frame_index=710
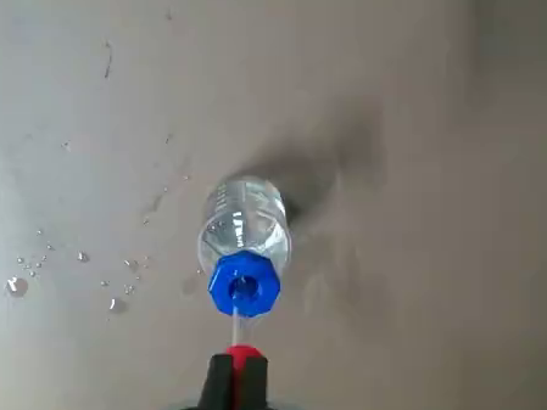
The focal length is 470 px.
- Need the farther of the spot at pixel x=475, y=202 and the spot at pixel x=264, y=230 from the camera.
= spot at pixel x=475, y=202
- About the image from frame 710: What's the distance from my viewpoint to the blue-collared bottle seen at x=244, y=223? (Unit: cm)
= 26.8
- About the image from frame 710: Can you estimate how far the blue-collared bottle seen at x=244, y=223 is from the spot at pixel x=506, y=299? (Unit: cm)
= 24.5
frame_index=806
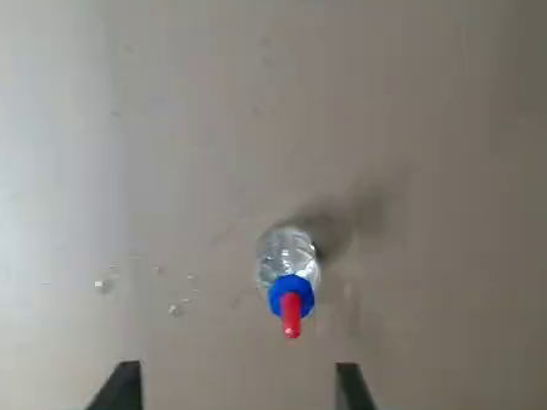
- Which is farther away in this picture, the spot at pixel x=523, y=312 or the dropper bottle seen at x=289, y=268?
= spot at pixel x=523, y=312
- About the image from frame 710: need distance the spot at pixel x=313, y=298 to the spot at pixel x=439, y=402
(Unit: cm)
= 16.5
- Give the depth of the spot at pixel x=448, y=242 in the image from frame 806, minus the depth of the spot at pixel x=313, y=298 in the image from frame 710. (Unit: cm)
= 10.0
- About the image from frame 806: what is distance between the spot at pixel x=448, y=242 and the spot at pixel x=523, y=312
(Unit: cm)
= 12.0
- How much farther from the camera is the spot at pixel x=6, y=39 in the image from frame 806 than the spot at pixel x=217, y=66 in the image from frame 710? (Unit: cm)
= 9.6
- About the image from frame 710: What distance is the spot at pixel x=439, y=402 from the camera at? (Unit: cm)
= 42.0
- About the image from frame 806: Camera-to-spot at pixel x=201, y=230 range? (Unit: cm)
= 45.0
